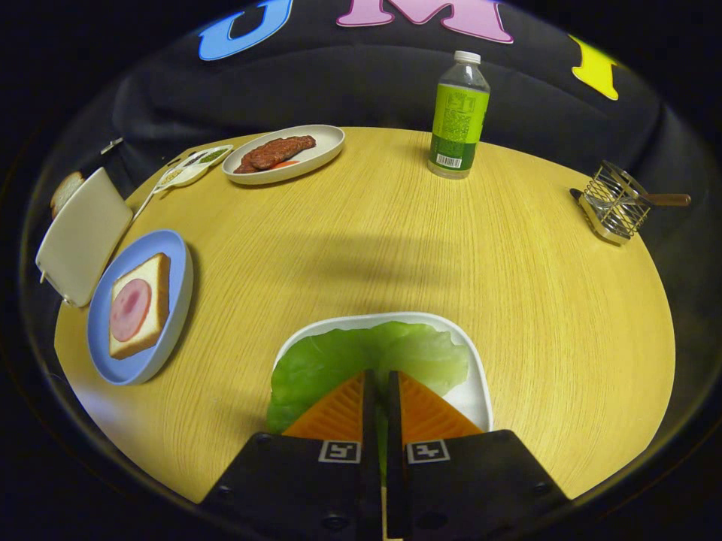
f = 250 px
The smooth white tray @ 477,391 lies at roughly 13.1 centimeters from the camera.
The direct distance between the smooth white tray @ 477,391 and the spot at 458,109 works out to 30.4 centimeters.
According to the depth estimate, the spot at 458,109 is 19.7 centimeters from the camera.
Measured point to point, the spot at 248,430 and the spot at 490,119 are 68.0 centimeters apart.
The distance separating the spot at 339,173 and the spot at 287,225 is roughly 12.8 centimeters.
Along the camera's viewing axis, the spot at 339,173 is 32.1 centimeters out.
